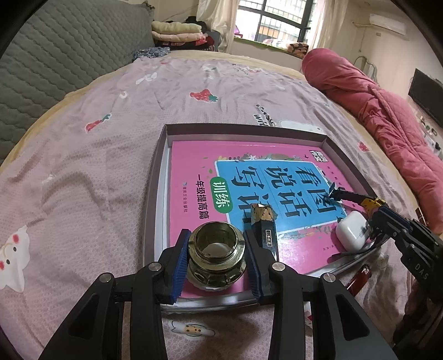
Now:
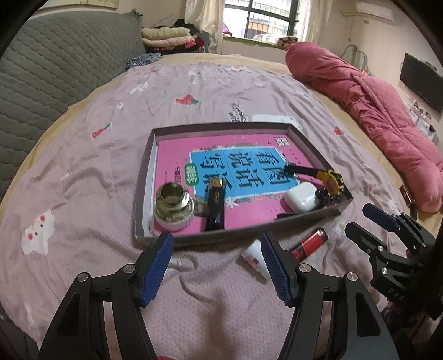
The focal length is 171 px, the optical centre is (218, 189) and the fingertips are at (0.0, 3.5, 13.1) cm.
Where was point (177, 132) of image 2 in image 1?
[196, 132]
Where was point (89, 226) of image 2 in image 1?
[73, 260]
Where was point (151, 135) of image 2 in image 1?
[163, 133]
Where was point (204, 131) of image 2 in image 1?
[230, 134]
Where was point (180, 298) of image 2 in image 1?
out of view
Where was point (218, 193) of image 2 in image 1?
[269, 231]
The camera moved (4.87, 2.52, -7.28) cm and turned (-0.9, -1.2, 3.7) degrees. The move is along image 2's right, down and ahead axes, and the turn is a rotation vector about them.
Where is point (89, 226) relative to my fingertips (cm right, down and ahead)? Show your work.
In image 1: (73, 260)
Lens distortion: too large to triangulate
Depth ≈ 17.3 cm
Right of the camera ≈ -16.9 cm
Down from the camera ≈ 4.8 cm
From the fingertips = (right, down, depth) − fingertips = (-16.9, 4.8, 17.3) − (0.0, 3.5, 13.1) = (-16.9, 1.3, 4.2) cm
Between the fingers? no
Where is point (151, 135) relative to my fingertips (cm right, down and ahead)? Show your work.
In image 1: (163, 133)
Lens distortion: too large to triangulate
Depth ≈ 28.6 cm
Right of the camera ≈ -12.4 cm
Down from the camera ≈ -9.9 cm
From the fingertips = (right, down, depth) − fingertips = (-12.4, -9.9, 28.6) − (0.0, 3.5, 13.1) = (-12.4, -13.4, 15.5) cm
Between the fingers? no
